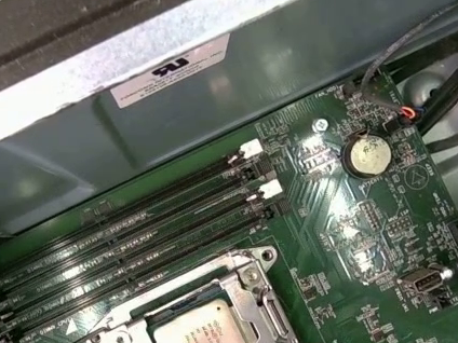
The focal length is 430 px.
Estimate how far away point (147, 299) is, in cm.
21.0
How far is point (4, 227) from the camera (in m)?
0.205
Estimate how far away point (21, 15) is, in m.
0.062
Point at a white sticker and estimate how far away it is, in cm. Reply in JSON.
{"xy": [203, 57], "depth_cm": 10.4}
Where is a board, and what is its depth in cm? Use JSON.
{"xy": [349, 235], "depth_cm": 21.2}
